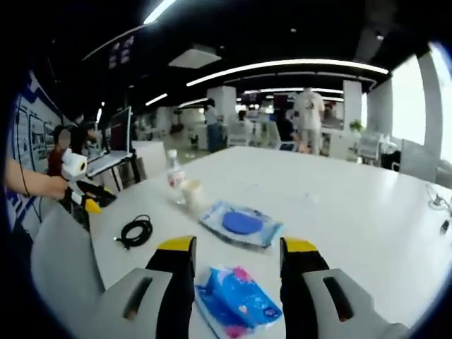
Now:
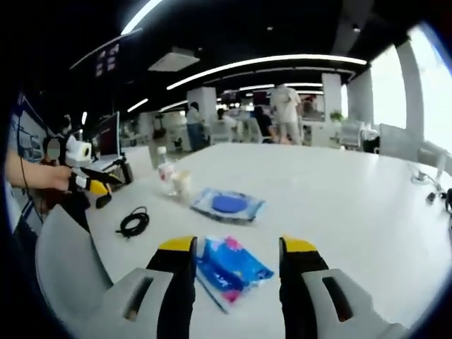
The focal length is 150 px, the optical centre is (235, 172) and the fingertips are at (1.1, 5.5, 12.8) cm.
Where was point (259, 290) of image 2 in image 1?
[266, 332]
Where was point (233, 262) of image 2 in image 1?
[239, 295]
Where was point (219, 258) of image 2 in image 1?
[225, 290]
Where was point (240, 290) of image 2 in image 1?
[245, 327]
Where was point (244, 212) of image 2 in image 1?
[257, 235]
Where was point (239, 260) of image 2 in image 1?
[247, 293]
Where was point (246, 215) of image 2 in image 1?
[259, 241]
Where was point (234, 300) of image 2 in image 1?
[238, 336]
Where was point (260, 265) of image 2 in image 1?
[270, 301]
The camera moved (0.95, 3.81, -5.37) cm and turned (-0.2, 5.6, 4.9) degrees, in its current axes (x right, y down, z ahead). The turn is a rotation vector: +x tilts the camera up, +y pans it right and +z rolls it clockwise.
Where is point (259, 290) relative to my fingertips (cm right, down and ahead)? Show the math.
Same point in image 1: (266, 332)
Lens distortion: too large to triangulate
Depth ≈ 18.7 cm
Right of the camera ≈ 4.0 cm
Down from the camera ≈ 19.2 cm
From the fingertips = (right, down, depth) - fingertips = (4.0, 19.2, 18.7) - (1.1, 5.5, 12.8) = (2.9, 13.7, 5.9) cm
Between the fingers? no
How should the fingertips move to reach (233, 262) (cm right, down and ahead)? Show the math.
Same point in image 1: (239, 295)
Lens distortion: too large to triangulate
Depth ≈ 23.4 cm
Right of the camera ≈ -0.3 cm
Down from the camera ≈ 16.1 cm
From the fingertips = (right, down, depth) - fingertips = (-0.3, 16.1, 23.4) - (1.1, 5.5, 12.8) = (-1.4, 10.6, 10.6) cm
Between the fingers? no
